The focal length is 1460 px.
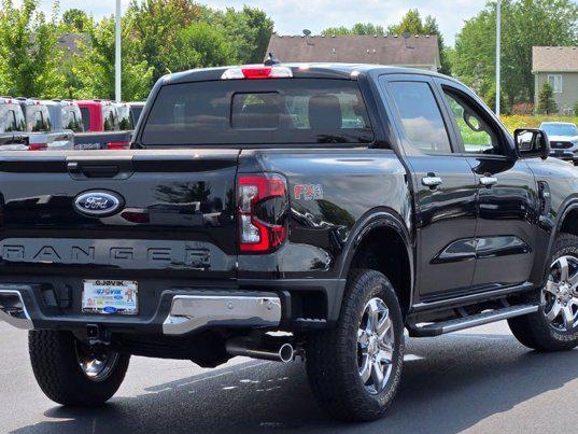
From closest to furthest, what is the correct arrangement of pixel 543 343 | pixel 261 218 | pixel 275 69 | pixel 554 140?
pixel 261 218 → pixel 275 69 → pixel 543 343 → pixel 554 140

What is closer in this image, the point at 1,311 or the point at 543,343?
the point at 1,311

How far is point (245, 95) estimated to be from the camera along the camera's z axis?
858cm

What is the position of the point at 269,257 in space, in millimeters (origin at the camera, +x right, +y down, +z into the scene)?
(-91, 193, 6855)

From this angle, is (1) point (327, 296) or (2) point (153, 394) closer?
(1) point (327, 296)

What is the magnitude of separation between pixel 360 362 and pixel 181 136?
1965 millimetres

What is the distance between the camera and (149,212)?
6971 millimetres

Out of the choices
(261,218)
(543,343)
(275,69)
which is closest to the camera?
(261,218)

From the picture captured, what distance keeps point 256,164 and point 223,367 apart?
298 centimetres

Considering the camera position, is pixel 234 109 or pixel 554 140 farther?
pixel 554 140

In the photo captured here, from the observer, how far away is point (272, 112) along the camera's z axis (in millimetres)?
8462

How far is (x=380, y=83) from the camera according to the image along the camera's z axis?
839cm

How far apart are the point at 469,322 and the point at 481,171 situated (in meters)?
1.00

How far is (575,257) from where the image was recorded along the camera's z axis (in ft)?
33.5

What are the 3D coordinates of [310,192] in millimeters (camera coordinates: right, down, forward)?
(104, -120, 7063)

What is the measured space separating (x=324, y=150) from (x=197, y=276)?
99cm

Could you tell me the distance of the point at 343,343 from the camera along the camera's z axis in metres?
7.22

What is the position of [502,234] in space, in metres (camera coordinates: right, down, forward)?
(1.35, 0.11, 9.25)

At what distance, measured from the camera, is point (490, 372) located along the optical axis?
9307 mm

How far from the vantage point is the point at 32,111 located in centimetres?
2221

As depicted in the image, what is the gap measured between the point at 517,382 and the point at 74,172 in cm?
321

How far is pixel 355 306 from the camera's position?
735 centimetres

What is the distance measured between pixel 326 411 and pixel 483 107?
2.85 metres
